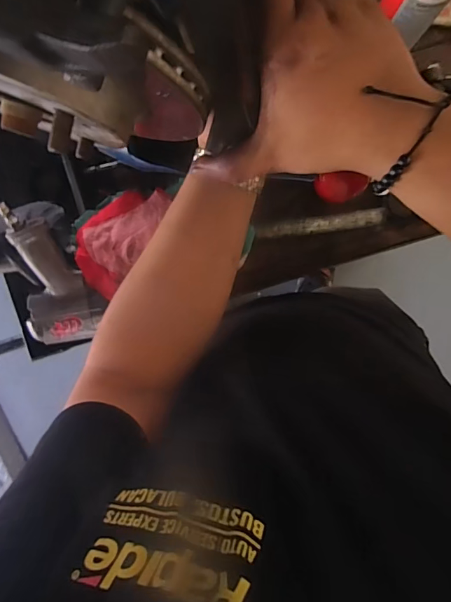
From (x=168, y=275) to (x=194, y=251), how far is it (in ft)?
0.106

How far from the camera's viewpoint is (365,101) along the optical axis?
0.790ft

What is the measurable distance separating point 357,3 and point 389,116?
7.0 centimetres

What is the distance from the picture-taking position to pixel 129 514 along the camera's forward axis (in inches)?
8.85

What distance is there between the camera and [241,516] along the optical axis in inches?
8.63

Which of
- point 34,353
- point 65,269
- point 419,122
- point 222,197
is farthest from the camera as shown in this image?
point 34,353

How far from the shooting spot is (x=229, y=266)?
15.26 inches

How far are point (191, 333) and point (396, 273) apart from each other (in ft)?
3.638

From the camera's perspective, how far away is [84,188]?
0.613 metres

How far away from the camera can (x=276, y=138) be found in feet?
0.853

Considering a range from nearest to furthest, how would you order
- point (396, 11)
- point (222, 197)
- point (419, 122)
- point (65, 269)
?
point (419, 122) < point (222, 197) < point (396, 11) < point (65, 269)

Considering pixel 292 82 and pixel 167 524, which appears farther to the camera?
pixel 292 82

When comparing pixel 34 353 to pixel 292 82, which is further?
pixel 34 353

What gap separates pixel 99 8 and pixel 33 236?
1.394ft

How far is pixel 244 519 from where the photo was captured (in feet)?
0.717

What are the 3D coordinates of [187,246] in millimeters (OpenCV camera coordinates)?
(-35, -49, 375)

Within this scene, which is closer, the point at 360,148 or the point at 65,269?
the point at 360,148

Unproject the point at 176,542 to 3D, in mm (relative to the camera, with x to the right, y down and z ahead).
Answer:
(-25, 121, 209)

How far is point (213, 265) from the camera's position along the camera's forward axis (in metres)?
0.382

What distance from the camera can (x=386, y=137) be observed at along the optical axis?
243mm

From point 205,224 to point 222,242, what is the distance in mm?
22

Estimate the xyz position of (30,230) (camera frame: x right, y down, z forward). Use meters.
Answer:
(-0.248, -0.089, 0.517)
